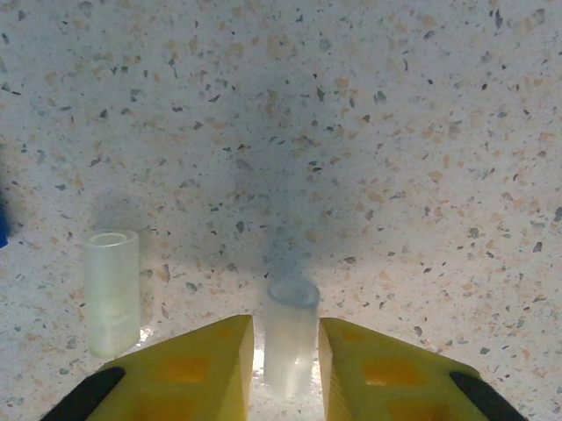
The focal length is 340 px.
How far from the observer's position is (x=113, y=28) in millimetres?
90

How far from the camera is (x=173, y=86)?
9.4 centimetres

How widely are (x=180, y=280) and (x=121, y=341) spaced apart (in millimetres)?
32

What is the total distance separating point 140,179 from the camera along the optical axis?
0.330 feet

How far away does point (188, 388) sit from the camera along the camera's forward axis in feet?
0.190

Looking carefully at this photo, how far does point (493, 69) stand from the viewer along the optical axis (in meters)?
0.094

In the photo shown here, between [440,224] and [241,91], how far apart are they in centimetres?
7.2

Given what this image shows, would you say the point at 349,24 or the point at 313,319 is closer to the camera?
the point at 349,24

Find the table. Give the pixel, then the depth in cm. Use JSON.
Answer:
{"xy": [352, 132], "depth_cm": 9.8}

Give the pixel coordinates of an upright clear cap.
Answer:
[291,324]

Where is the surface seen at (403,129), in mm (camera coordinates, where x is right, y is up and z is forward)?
(35, 23, 98)

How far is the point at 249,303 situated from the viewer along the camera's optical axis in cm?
11.2

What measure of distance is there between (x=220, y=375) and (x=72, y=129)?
3.15 inches

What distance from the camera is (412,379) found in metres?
0.065

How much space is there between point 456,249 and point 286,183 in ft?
0.190

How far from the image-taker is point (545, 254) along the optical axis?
10.9cm

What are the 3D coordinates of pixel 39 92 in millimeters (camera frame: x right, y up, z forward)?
(-67, 33, 94)
